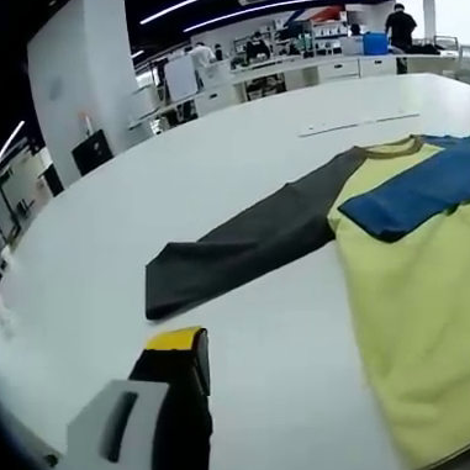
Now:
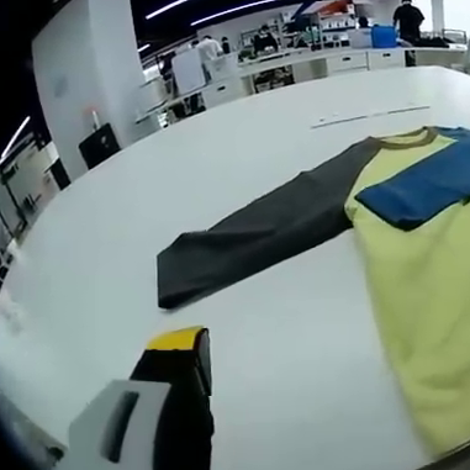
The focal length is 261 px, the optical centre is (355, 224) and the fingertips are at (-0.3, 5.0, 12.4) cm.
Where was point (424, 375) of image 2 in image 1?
[405, 389]
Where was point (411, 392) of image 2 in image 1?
[390, 408]
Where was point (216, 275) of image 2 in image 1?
[201, 288]
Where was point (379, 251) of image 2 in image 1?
[360, 263]
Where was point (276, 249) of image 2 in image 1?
[260, 262]
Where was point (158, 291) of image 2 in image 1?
[146, 302]
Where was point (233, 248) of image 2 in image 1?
[218, 260]
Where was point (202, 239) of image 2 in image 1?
[188, 251]
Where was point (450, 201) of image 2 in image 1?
[434, 211]
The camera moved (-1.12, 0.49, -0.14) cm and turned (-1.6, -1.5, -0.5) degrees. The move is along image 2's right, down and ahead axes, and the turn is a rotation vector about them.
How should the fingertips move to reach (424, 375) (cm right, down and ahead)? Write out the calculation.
Match in image 1: (405, 389)
Lens distortion: too large to triangulate
Estimated depth: about 16.0 cm
Right of the camera: about 5.0 cm
Down from the camera: about 10.9 cm
Offset = (right, down, depth) - fingertips = (5.0, 10.9, 16.0) - (-0.3, 5.0, 12.4) = (5.3, 5.9, 3.6) cm
Would closing now pinch that exact spot? no
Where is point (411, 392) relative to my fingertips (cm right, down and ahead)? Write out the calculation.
Match in image 1: (390, 408)
Lens distortion: too large to triangulate
Estimated depth: about 15.1 cm
Right of the camera: about 3.9 cm
Down from the camera: about 11.7 cm
Offset = (right, down, depth) - fingertips = (3.9, 11.7, 15.1) - (-0.3, 5.0, 12.4) = (4.2, 6.7, 2.7) cm
Would closing now pinch that exact spot? no
